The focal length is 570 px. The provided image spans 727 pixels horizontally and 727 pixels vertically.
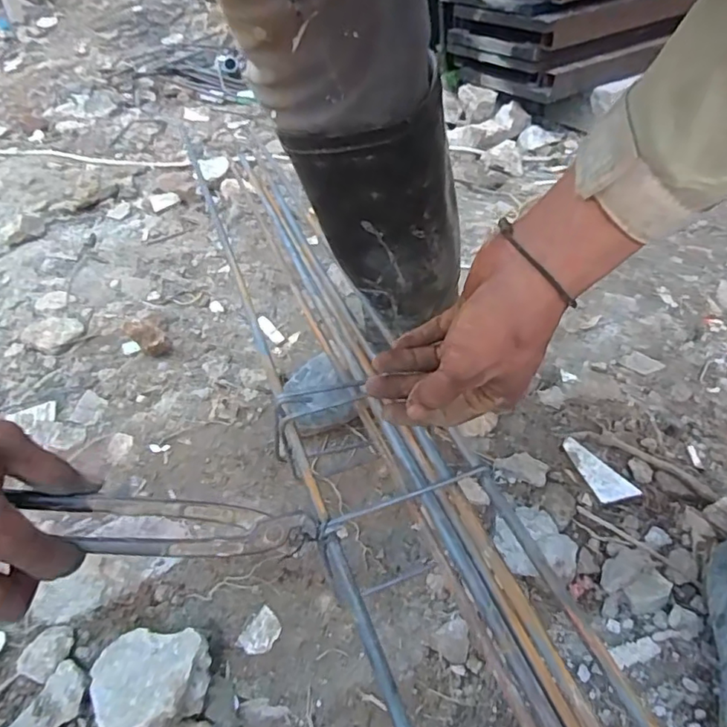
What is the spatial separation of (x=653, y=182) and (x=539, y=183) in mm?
963

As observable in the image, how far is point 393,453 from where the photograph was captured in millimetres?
458

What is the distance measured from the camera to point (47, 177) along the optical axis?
1244 millimetres

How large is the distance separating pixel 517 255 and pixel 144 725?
1.502 ft

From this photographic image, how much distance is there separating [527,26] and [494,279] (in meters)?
1.146

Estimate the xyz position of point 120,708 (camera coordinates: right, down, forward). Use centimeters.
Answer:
(-20.4, 29.0, 46.2)

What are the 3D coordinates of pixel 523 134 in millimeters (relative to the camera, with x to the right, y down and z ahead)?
(364, -514, 1311)

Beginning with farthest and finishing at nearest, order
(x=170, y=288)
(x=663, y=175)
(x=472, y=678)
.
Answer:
(x=170, y=288) > (x=472, y=678) > (x=663, y=175)

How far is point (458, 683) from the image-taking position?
1.651 ft

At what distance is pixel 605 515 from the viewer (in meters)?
0.602

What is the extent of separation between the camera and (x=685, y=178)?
10.09 inches

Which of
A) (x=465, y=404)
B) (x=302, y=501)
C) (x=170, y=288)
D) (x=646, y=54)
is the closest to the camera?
(x=465, y=404)

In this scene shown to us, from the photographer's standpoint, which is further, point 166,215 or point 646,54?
point 646,54

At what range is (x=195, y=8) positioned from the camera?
2098mm

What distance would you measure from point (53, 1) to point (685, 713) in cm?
286.9

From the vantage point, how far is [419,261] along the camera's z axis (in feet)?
1.851

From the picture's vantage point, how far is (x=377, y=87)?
434 millimetres

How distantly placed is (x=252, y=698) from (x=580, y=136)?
134.2 cm

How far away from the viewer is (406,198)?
0.502 meters

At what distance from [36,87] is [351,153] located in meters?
1.599

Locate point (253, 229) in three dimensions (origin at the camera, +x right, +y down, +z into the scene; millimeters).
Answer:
(-193, -235, 1026)

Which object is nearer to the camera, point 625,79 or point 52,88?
point 625,79

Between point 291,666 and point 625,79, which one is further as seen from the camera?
point 625,79
